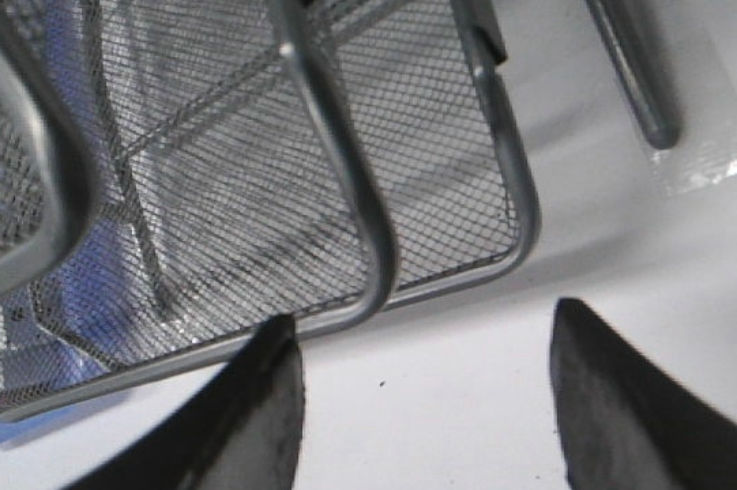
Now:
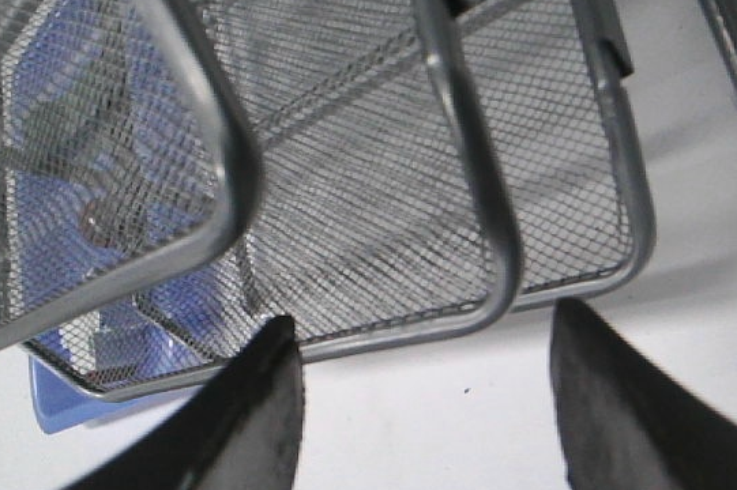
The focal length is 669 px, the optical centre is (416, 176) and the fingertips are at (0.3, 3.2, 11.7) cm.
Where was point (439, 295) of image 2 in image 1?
[325, 290]
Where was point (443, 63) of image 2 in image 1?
[297, 52]
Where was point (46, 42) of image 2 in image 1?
out of view
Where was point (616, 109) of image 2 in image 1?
[493, 95]
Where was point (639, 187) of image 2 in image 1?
[521, 170]
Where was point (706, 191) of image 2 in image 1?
[594, 173]
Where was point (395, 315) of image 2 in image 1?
[284, 312]
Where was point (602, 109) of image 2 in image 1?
[480, 95]
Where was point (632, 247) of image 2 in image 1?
[519, 230]
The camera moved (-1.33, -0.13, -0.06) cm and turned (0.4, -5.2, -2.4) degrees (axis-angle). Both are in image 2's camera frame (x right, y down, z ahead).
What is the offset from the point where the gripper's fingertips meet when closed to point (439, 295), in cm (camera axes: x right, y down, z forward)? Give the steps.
Match in image 1: (325, 290)
Lens distortion: small
Without the rotation = (325, 290) rotated by (-0.4, 5.2, 2.4) degrees = (381, 291)
Parallax in x = 381 - 439 = -58 px
Pixels from centre = 381 - 416 = -35 px
Depth = (focal length * move right - pixels from centre * move ahead) / parallax = (669 * (-1.33) - (-35) * (-0.06)) / (-58) = (-889.77 - 2.1) / (-58) = -891.87 / (-58) = 15.4 cm
Right of the camera = (x - centre x) * depth / focal length = (439 - 416) * 15.4 / 669 = 0.5 cm
Down from the camera = (y - centre y) * depth / focal length = (295 - 176) * 15.4 / 669 = 2.7 cm
Offset = (right, down, depth) - fingertips = (0.5, 2.7, 15.4) - (0.3, 3.2, 11.7) = (0.2, -0.5, 3.7) cm
Between the fingers? no
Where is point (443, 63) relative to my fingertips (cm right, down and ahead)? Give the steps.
Match in image 1: (297, 52)
Lens distortion: small
Without the rotation = (297, 52) rotated by (-0.4, 5.2, 2.4) degrees = (364, 55)
Parallax in x = 364 - 443 = -79 px
Pixels from centre = 364 - 416 = -52 px
Depth = (focal length * move right - pixels from centre * move ahead) / parallax = (669 * (-1.33) - (-52) * (-0.06)) / (-79) = (-889.77 - 3.12) / (-79) = -892.89 / (-79) = 11.3 cm
Right of the camera = (x - centre x) * depth / focal length = (443 - 416) * 11.3 / 669 = 0.5 cm
Down from the camera = (y - centre y) * depth / focal length = (63 - 176) * 11.3 / 669 = -1.9 cm
Offset = (right, down, depth) - fingertips = (0.5, -1.9, 11.3) - (0.3, 3.2, 11.7) = (0.2, -5.1, -0.4) cm
Between the fingers? no
